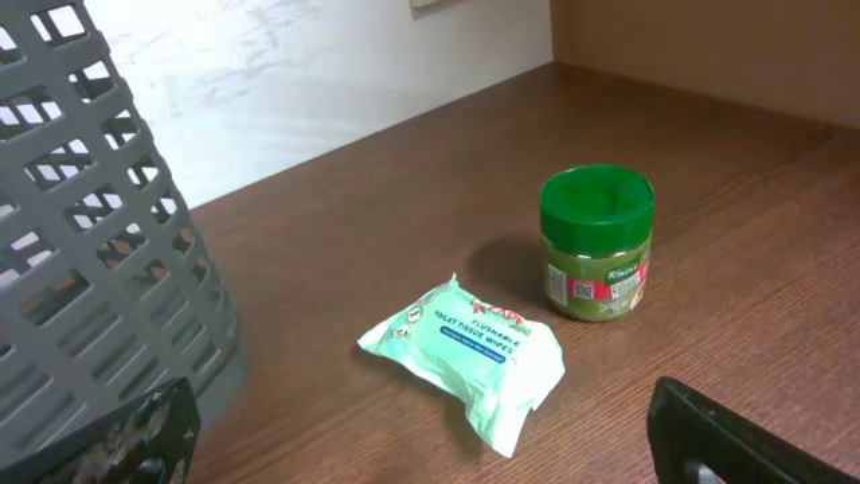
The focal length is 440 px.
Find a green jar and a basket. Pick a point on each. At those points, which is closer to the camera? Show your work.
Green jar: at (598, 195), depth ≈ 26.5 cm
Basket: at (121, 321), depth ≈ 23.1 cm
Depths: 23.1 < 26.5
Answer: basket
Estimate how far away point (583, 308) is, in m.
0.287
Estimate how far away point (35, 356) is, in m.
0.196
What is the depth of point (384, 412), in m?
0.276
